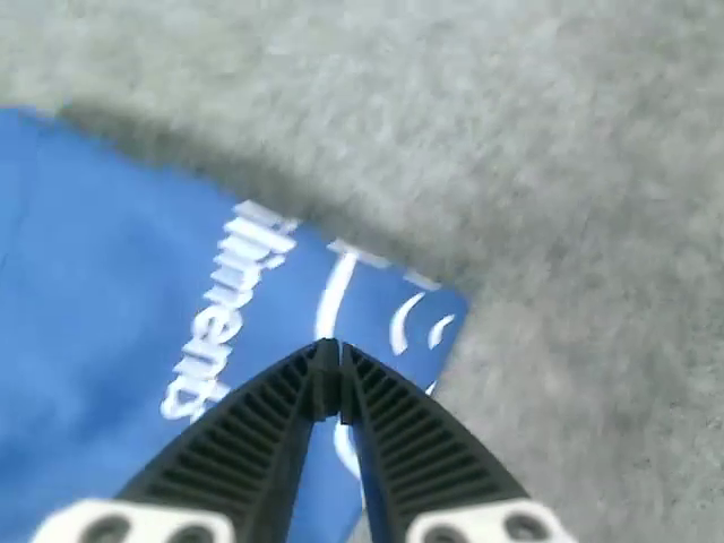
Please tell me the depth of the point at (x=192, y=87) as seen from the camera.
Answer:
about 0.171 m
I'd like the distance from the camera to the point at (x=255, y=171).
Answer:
about 0.176 m
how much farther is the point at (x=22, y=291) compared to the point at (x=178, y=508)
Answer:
about 0.095 m
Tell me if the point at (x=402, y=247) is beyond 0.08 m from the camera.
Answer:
yep
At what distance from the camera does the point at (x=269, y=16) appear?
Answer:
about 0.167 m
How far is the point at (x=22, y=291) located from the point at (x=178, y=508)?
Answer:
about 0.133 m
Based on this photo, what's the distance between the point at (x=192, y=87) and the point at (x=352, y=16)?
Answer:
about 0.058 m
